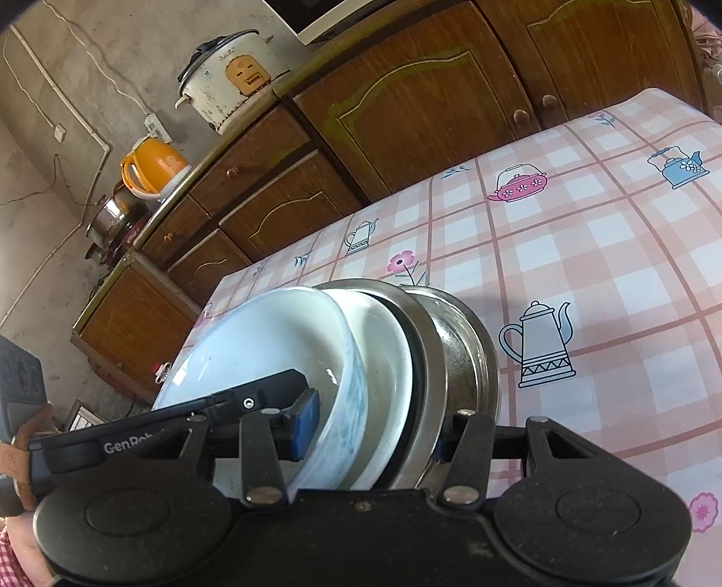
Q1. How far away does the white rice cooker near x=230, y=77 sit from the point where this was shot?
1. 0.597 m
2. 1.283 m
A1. 1

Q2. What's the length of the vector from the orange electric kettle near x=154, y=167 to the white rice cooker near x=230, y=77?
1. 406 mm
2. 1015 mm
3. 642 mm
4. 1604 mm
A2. 1

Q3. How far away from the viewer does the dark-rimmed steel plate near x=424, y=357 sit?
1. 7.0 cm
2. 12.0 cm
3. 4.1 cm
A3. 2

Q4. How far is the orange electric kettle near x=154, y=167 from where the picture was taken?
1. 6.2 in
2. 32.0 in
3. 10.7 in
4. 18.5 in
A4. 2

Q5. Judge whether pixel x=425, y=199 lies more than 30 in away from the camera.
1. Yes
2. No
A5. 2

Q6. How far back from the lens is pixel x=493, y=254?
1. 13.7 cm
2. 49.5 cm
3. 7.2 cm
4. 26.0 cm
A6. 4

